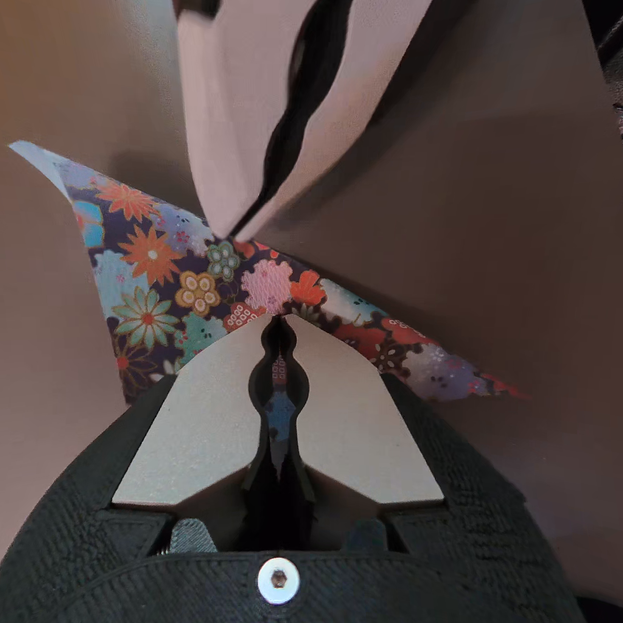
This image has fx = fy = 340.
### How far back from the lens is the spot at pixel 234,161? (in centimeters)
9.7 cm

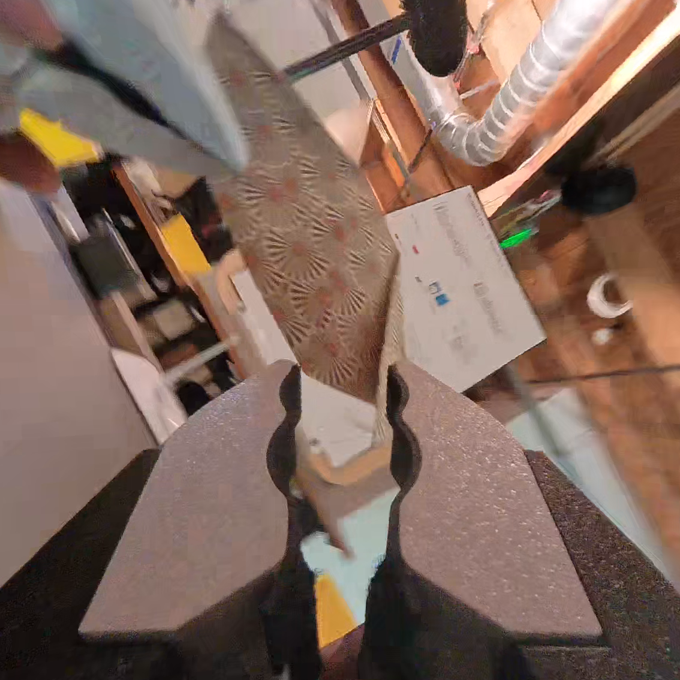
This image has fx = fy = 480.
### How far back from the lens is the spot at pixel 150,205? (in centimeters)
214.2 cm

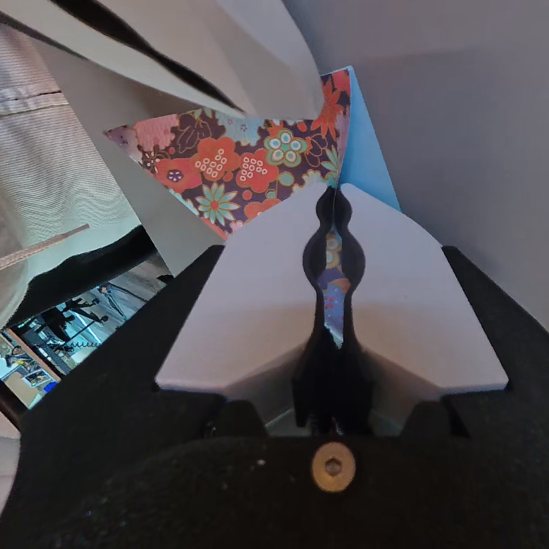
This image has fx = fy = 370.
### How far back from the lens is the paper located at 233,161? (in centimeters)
15.8 cm

